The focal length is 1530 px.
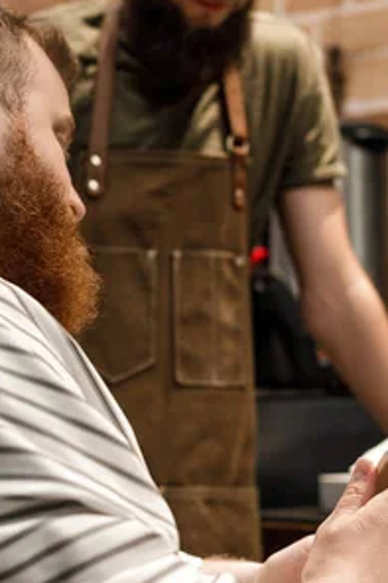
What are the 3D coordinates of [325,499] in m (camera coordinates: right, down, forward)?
(0.18, 0.28, 2.08)

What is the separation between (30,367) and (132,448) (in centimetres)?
11

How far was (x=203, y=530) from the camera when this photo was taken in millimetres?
2119

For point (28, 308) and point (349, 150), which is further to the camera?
point (349, 150)

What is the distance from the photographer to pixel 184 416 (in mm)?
2174

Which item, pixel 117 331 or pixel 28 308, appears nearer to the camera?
pixel 28 308

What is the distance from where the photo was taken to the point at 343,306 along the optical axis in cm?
222

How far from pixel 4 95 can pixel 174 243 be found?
988mm

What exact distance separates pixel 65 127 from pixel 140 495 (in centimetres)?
41

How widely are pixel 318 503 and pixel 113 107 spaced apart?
2.29ft

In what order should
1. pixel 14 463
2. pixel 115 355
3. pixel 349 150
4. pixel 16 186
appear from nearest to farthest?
1. pixel 14 463
2. pixel 16 186
3. pixel 115 355
4. pixel 349 150

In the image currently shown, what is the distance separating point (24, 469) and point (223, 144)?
1.34 metres

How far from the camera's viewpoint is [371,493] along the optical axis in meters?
1.20

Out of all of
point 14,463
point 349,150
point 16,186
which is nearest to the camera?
point 14,463

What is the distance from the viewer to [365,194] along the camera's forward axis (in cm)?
277

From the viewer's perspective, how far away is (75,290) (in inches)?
51.2

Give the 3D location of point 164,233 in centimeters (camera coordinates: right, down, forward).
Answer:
(-4, -8, 220)

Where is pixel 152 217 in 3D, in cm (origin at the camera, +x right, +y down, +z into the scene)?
(-6, -11, 219)

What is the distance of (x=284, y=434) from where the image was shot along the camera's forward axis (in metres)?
2.43

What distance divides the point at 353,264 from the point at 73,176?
1.43 feet

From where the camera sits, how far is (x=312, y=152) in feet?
7.48

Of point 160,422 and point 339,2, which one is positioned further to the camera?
point 339,2

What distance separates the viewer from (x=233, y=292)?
7.33 ft
